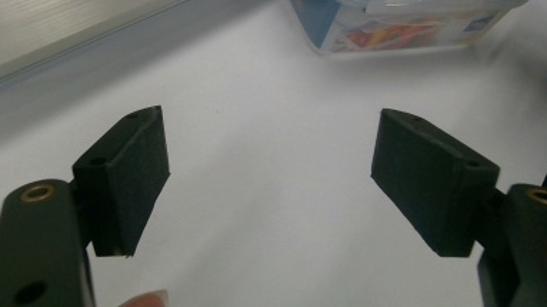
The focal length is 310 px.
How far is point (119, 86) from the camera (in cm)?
21.7
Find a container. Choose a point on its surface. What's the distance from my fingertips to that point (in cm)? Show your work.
Where the fingertips would meet: pixel (263, 122), depth: about 10.8 cm
Container: pixel (403, 7), depth: about 22.5 cm
Ahead = object depth - fingertip depth = 22.5 - 10.8 = 11.7 cm
Right of the fingertips: about 10.7 cm
Down from the fingertips: about -8.9 cm
Distance = sqrt(ahead^2 + right^2 + down^2) = sqrt(11.7^2 + 10.7^2 + (-8.9)^2) = 18.2 cm
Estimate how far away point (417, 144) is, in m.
0.089
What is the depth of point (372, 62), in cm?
27.9
